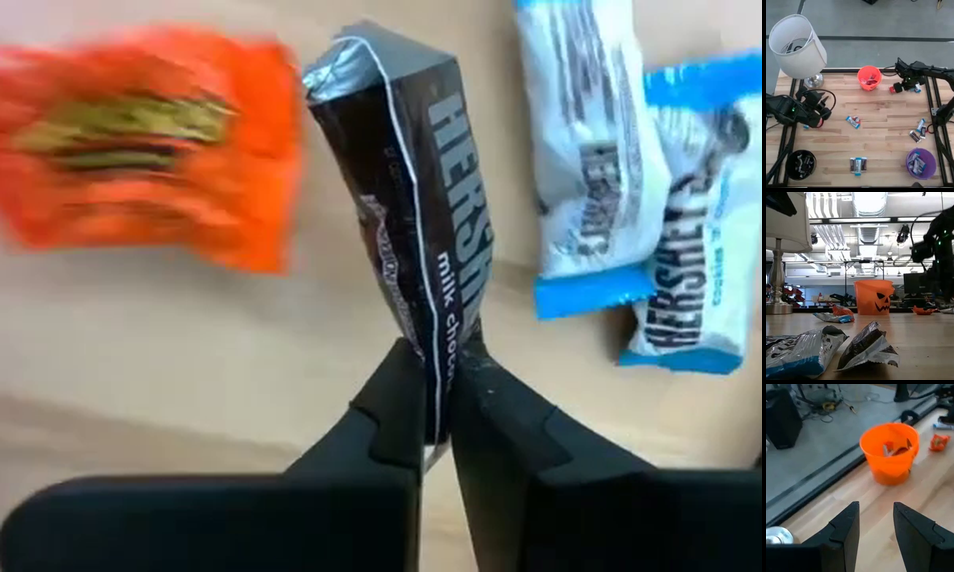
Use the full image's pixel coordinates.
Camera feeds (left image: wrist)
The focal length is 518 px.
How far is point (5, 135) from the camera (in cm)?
10.8
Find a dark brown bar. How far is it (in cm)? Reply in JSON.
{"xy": [419, 201], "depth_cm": 7.4}
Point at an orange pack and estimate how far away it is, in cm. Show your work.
Position in the image: (118, 143)
Edge pixels: (83, 247), (105, 40)
Apparent span = √((105 - 83)² + (247 - 40)²) = 208 px
Real span ≈ 4.6 cm
Distance from the camera = focal length · real span / apparent span = 518 · 4.6 / 208 = 11.5 cm
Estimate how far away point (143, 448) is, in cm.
15.4
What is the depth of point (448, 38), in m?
0.127
